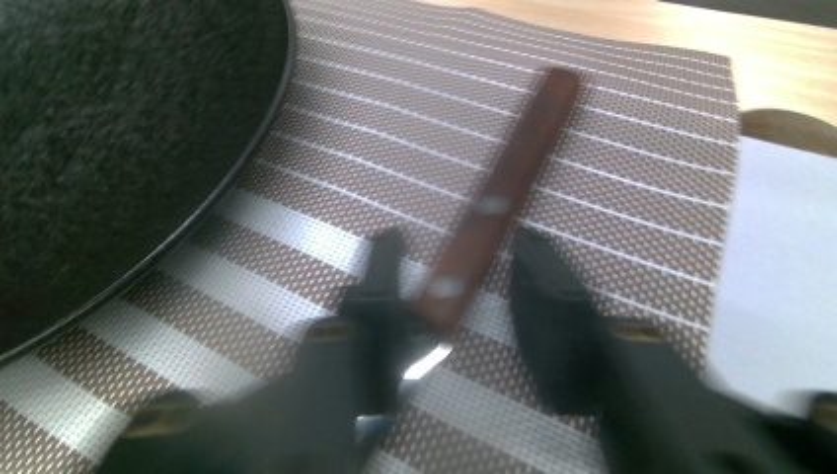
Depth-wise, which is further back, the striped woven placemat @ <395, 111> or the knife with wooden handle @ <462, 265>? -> the striped woven placemat
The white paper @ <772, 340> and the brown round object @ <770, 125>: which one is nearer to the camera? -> the white paper
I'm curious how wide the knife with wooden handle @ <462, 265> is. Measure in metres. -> 0.012 metres
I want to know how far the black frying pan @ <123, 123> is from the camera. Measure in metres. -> 0.147 metres
